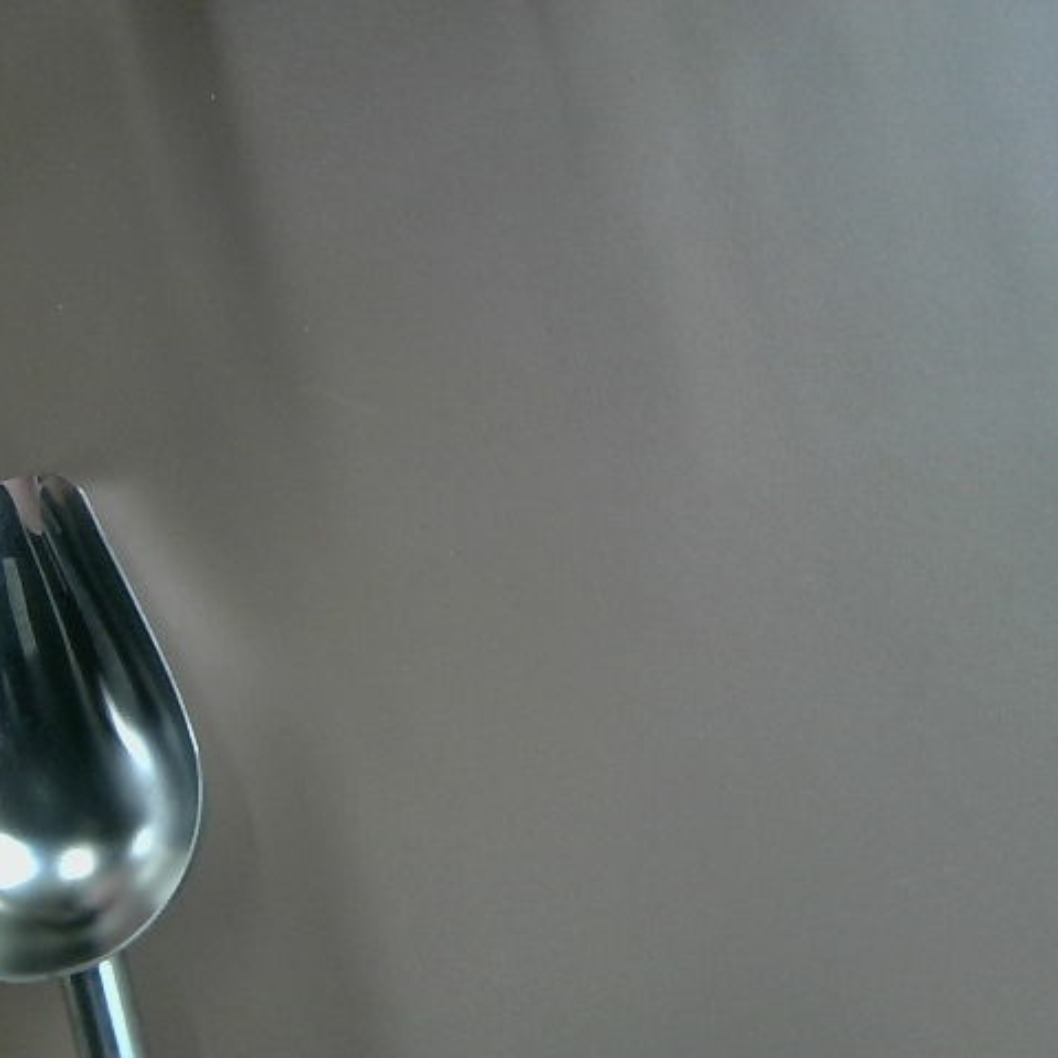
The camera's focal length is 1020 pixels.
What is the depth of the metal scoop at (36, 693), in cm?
30.0
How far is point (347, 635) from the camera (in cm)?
33.1
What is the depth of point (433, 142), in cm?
32.9
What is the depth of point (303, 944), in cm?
33.2
